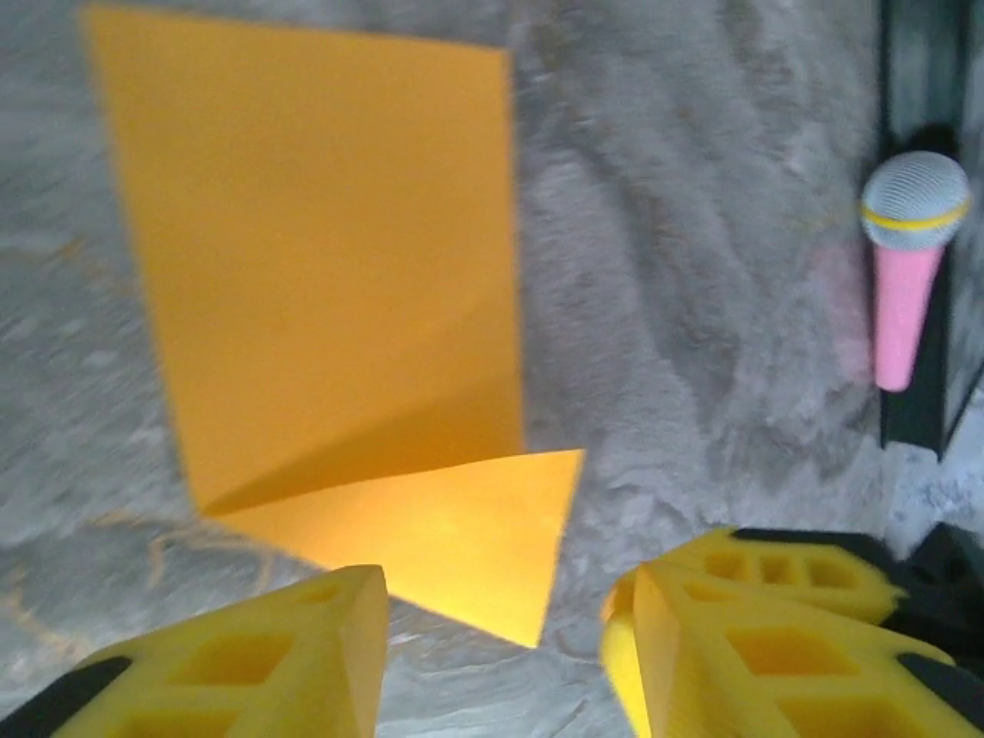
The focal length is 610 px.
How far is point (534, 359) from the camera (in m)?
0.197
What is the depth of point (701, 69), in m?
0.230
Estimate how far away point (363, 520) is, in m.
0.160
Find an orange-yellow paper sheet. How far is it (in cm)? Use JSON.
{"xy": [315, 177], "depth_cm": 13.6}
